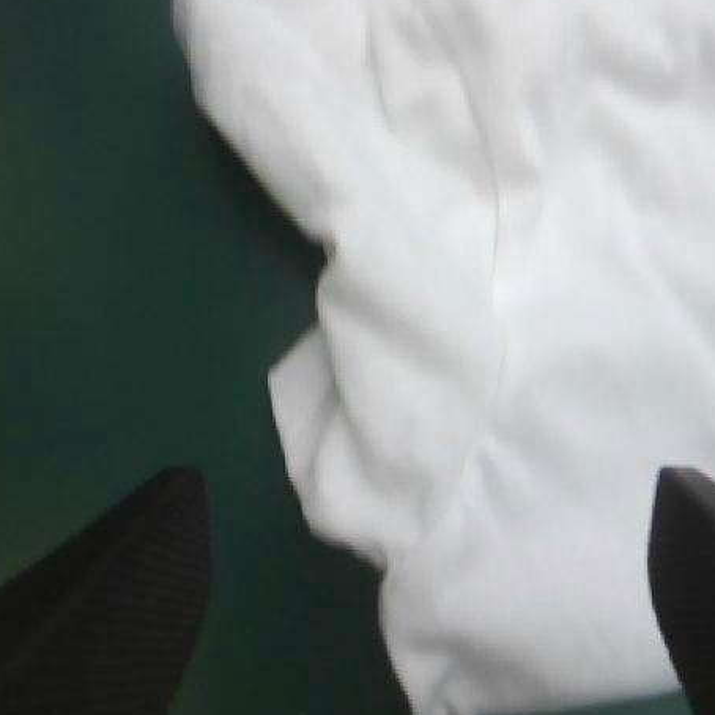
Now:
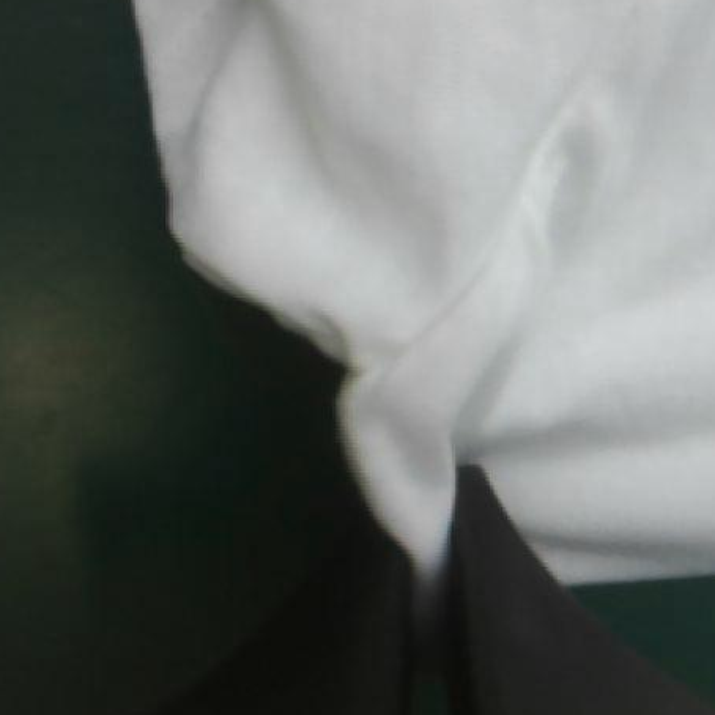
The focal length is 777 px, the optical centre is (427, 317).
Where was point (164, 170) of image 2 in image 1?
[294, 484]
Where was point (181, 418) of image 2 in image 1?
[301, 611]
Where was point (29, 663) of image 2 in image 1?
out of view
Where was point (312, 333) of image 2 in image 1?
[365, 559]
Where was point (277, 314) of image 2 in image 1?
[348, 551]
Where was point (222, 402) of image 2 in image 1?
[321, 601]
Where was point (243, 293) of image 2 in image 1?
[331, 541]
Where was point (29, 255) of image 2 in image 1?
[230, 530]
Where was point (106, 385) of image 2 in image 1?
[264, 595]
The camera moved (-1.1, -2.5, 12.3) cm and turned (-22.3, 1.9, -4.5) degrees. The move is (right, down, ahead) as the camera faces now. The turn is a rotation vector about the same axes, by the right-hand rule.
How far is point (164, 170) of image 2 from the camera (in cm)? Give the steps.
Same point in image 1: (294, 484)
Lens distortion: small
Without the rotation = (294, 484) rotated by (22.3, -1.9, 4.5) degrees = (267, 166)
Shift in x = 267 - 164 = 103 px
Pixels from centre = 267 - 427 = -160 px
Depth = (focal length * move right - pixels from centre * move ahead) / shift = (777 * (-1.1) - (-160) * 12.3) / 103 = (-854.7 - (-1968)) / 103 = 1113.3 / 103 = 10.8 cm
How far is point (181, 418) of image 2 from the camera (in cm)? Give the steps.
Same point in image 1: (301, 611)
Lens distortion: small
Without the rotation = (301, 611) rotated by (22.3, -1.9, 4.5) degrees = (273, 286)
Shift in y = 286 - 418 = -132 px
Pixels from centre = 286 - 317 = -31 px
Depth = (focal length * move down - pixels from centre * move ahead) / shift = (777 * (-2.5) - (-31) * 12.3) / (-132) = (-1942.5 - (-381.3)) / (-132) = -1561.2 / (-132) = 11.8 cm
